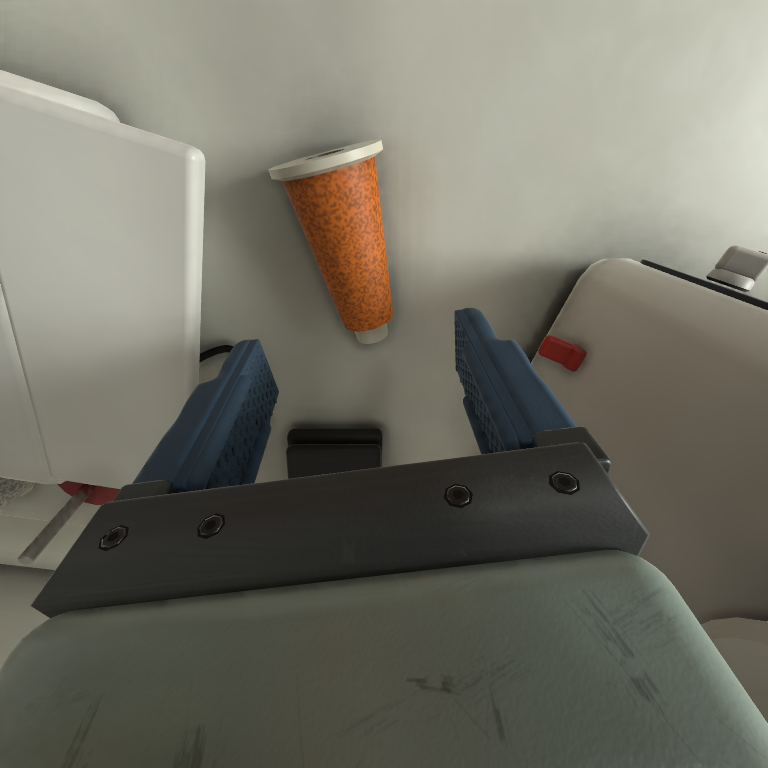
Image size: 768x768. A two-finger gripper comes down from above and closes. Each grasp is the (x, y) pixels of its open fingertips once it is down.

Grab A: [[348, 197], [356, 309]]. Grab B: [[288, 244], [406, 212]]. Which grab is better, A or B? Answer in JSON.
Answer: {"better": "B", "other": "too_narrow"}

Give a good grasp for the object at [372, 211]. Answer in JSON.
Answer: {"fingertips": [[301, 260], [403, 235]]}

